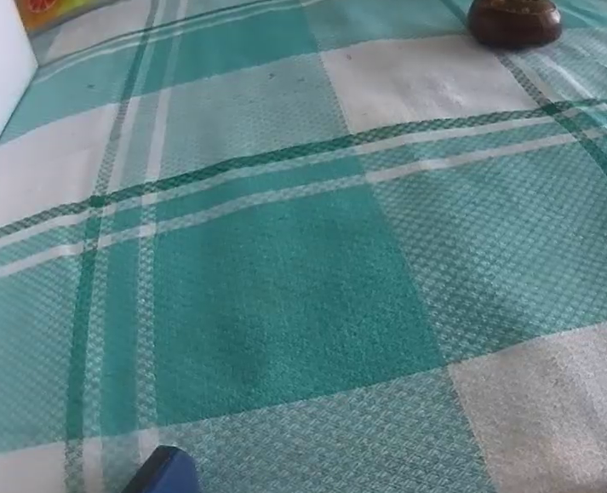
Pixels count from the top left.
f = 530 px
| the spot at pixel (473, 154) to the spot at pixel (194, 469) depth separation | 62 mm |
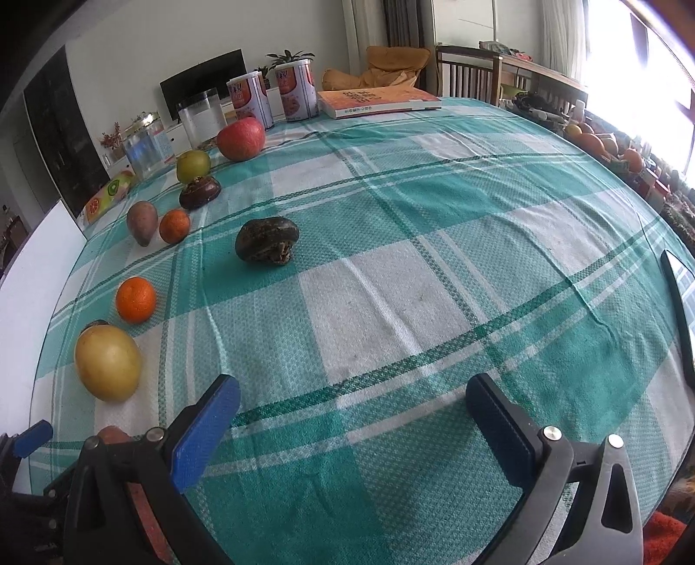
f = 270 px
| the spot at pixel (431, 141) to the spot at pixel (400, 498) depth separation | 191 mm |
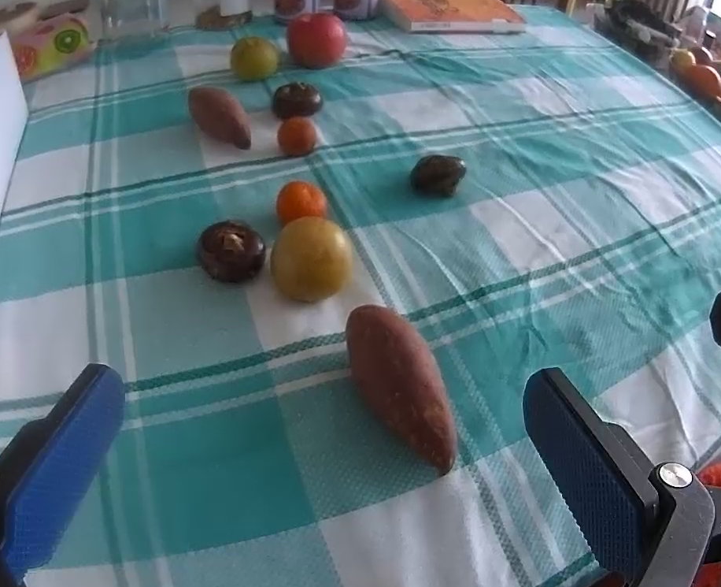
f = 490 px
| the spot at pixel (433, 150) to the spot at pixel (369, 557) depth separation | 202 mm |
